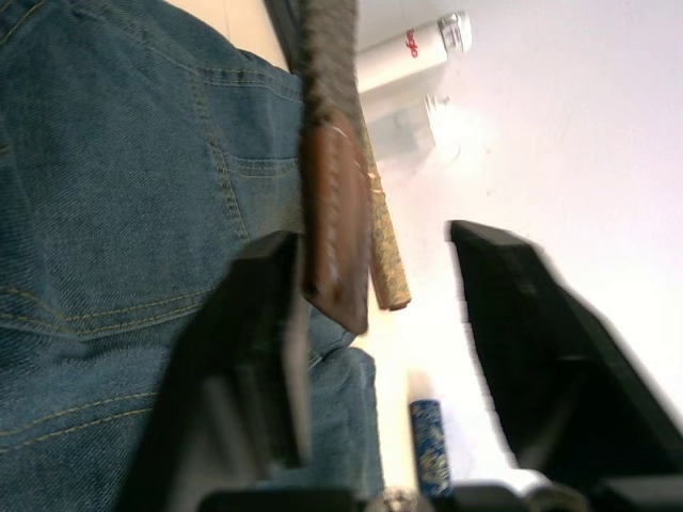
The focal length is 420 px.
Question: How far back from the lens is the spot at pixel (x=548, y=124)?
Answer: 679 millimeters

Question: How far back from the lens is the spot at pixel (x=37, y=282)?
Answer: 145 millimeters

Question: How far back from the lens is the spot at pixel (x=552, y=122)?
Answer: 678 millimeters

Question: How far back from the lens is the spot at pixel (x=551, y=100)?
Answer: 682 millimeters

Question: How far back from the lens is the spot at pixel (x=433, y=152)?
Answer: 736 millimeters

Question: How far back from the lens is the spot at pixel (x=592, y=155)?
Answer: 654 millimeters

